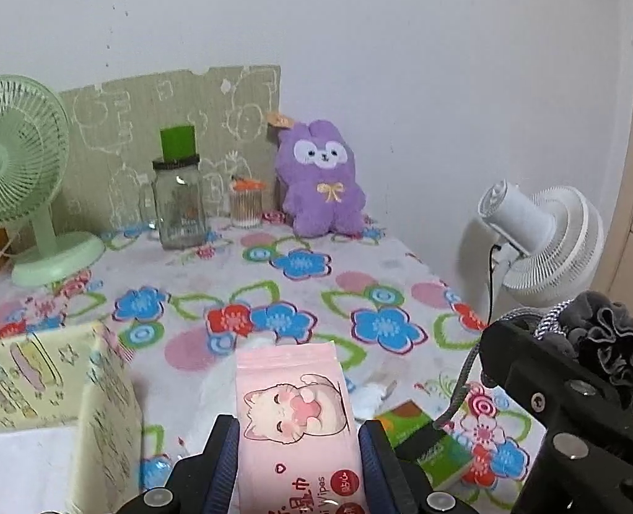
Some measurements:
Looking at pixel (389, 279) and pixel (166, 439), the one further back is pixel (389, 279).
Looking at pixel (515, 200) and pixel (218, 513), the one further back is pixel (515, 200).
Looking at pixel (148, 457) and pixel (261, 299), the one further back is pixel (261, 299).
The actual distance between pixel (166, 439) and pixel (218, 513) is close to 0.21 m.
Pixel (441, 167) sits 0.79 m from the camera.
